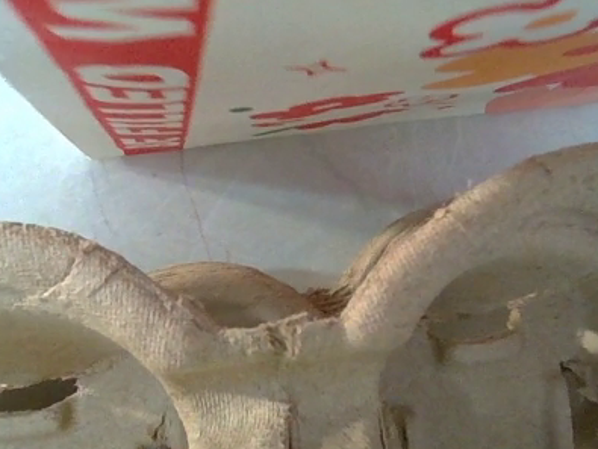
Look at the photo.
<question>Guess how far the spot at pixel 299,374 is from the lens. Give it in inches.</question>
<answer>2.7 in</answer>
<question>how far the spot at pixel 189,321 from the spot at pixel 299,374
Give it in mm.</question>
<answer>14 mm</answer>
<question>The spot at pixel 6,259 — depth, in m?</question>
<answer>0.066 m</answer>
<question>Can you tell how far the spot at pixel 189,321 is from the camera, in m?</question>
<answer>0.068 m</answer>
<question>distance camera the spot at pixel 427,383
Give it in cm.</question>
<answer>11.3 cm</answer>
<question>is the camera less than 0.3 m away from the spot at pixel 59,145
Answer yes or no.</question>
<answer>yes</answer>
